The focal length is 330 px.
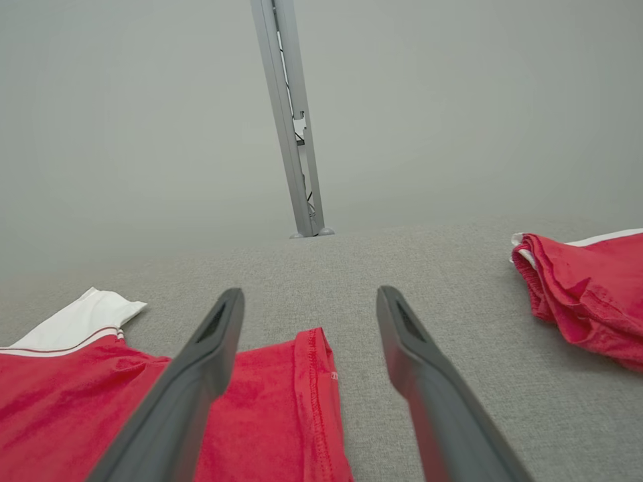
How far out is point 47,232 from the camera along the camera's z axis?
81.3 cm

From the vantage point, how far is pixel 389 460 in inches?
7.42

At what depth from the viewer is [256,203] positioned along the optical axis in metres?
0.772

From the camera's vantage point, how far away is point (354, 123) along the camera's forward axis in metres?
0.698

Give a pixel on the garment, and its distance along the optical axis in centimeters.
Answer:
(44, 402), 24.2 centimeters

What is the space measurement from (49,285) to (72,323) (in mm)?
183

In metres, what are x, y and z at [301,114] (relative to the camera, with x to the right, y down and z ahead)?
(-0.044, -0.257, 0.695)

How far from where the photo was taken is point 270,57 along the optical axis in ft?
2.126

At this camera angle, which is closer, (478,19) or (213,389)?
(213,389)

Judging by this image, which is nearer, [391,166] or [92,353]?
[92,353]

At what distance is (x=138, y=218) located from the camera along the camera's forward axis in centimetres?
79.3

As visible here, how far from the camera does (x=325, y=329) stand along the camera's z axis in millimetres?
289

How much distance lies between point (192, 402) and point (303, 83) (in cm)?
69.2

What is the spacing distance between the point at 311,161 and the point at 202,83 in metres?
0.264

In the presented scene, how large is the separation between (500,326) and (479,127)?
542 mm

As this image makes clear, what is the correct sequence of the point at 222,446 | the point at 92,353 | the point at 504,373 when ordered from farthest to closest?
the point at 92,353, the point at 504,373, the point at 222,446

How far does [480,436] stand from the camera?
0.059m

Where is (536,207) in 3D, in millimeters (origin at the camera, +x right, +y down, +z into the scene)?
(478, -74, 759)
